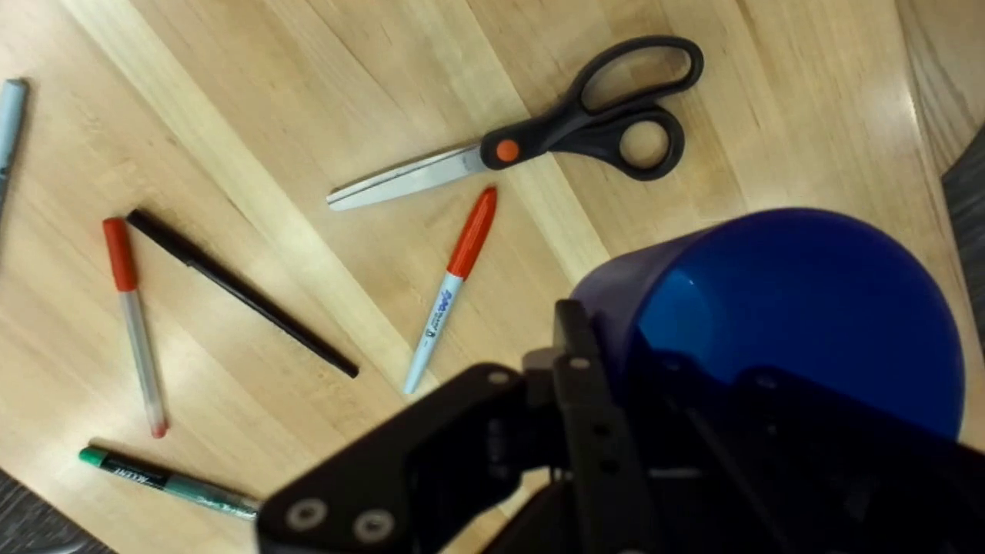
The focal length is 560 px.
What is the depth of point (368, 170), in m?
0.29
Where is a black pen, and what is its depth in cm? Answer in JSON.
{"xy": [238, 288], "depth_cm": 31.6}
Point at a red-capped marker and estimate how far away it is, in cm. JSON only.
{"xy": [446, 292], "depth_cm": 31.5}
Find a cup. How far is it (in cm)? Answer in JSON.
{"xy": [831, 308], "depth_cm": 17.1}
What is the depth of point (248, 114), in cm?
27.9
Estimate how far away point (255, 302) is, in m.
0.32
